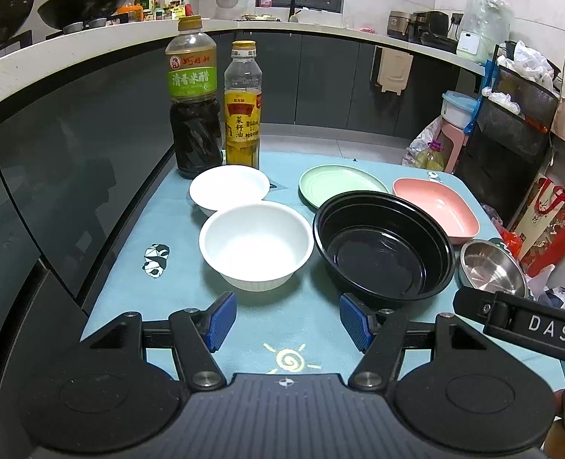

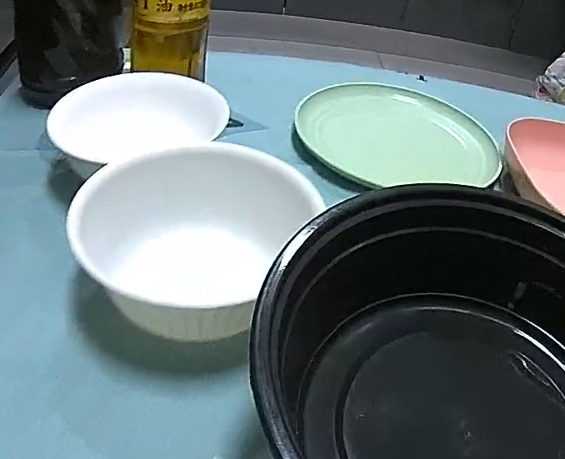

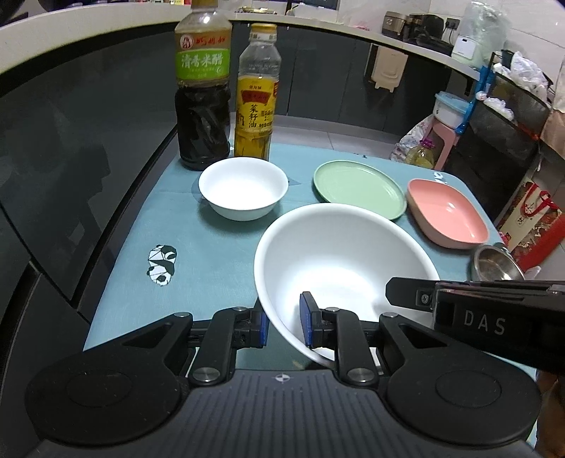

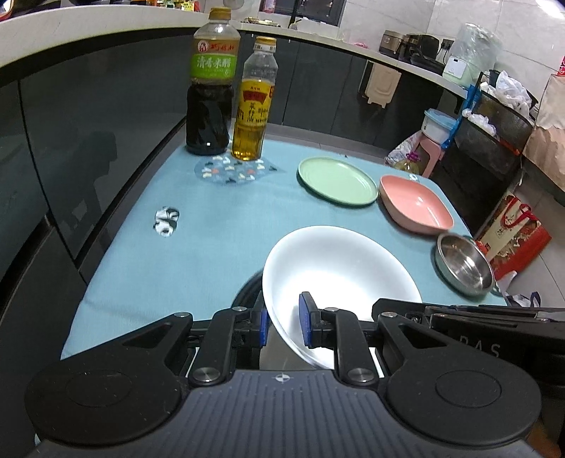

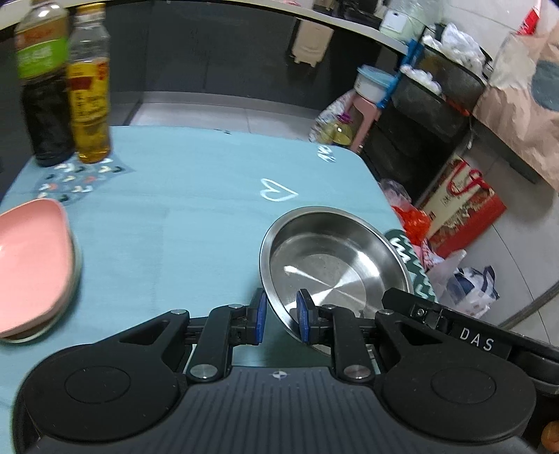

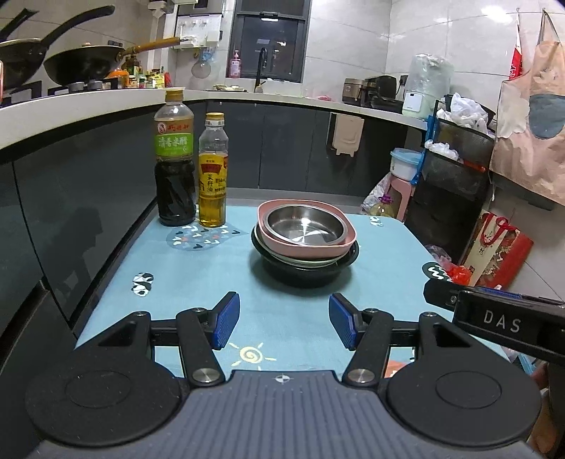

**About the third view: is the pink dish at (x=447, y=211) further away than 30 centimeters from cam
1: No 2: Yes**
2

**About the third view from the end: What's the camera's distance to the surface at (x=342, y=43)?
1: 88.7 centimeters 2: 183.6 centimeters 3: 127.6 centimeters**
3

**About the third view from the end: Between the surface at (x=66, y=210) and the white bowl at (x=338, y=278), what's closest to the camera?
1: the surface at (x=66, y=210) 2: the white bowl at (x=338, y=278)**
2

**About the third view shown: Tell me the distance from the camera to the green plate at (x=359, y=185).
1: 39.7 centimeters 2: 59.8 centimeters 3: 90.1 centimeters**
1

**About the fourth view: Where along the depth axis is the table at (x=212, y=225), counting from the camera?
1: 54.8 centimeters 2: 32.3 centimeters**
2

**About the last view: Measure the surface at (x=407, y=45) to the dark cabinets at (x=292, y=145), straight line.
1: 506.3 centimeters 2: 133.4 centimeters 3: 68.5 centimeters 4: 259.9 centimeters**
2

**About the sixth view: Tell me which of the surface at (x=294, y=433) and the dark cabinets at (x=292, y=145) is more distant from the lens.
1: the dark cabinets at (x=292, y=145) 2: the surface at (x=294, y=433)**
1

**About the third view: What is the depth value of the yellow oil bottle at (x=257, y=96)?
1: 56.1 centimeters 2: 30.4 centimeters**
2

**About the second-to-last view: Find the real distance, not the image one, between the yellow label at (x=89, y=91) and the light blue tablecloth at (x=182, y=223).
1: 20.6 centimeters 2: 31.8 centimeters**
1

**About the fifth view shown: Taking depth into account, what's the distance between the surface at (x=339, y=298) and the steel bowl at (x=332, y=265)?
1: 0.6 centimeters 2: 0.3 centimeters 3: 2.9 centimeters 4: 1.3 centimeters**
3

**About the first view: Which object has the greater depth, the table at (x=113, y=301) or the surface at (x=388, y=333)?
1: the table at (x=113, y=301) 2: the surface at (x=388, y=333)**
1

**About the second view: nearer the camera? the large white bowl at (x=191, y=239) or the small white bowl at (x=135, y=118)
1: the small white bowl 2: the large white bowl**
2

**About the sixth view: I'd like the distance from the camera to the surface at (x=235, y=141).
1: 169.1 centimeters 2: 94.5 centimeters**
1

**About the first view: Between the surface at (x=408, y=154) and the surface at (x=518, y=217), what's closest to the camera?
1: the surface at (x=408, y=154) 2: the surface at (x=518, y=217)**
2

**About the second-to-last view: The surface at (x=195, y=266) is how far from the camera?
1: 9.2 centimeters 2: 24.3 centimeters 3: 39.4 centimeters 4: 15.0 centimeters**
2

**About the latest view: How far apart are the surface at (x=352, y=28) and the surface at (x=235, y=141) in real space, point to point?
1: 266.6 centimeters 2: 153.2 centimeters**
2

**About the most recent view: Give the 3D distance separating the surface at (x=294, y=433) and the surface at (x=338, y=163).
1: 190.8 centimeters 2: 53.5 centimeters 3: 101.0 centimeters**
1

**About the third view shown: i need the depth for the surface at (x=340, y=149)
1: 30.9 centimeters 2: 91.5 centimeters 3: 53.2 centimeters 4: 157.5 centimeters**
4

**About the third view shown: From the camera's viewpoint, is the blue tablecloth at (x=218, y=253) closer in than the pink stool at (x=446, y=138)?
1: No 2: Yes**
2

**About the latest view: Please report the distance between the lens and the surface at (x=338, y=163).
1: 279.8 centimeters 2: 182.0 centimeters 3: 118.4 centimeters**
2

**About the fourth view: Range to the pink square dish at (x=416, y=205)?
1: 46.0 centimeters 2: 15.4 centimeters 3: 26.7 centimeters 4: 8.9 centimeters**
1

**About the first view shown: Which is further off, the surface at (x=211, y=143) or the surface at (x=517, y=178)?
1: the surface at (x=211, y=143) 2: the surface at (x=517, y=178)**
2

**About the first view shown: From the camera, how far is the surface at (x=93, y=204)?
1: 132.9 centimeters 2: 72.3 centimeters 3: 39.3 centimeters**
3

